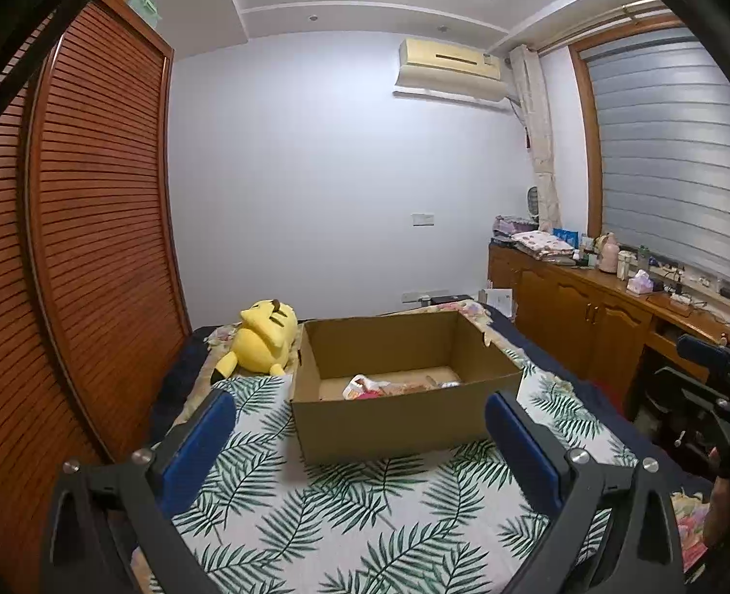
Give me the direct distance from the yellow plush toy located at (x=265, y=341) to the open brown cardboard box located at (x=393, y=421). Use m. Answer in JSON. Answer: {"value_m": 0.784}
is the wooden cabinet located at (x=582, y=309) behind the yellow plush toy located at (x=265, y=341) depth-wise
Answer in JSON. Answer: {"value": true}
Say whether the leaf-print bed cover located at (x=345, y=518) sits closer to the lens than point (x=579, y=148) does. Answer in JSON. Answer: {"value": true}
